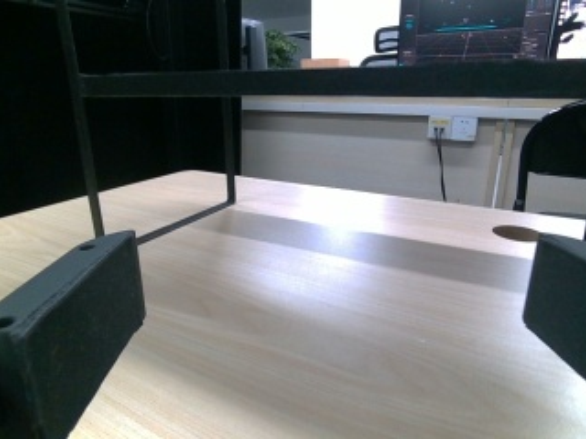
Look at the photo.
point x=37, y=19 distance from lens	123.5 cm
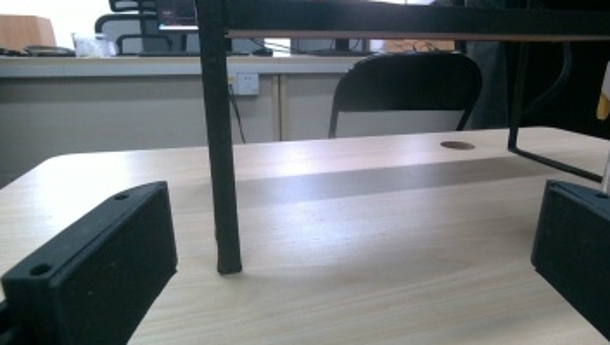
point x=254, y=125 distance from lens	172.6 cm
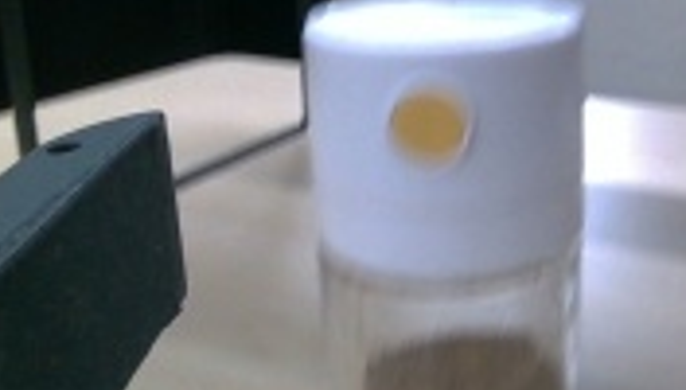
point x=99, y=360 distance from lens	8.5 cm
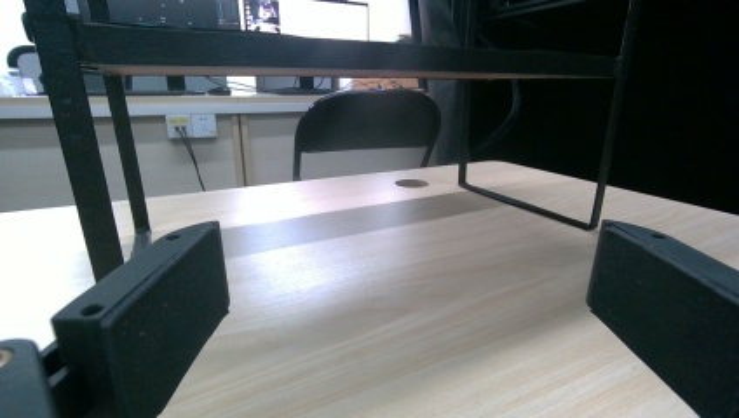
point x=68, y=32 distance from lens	20.4 cm
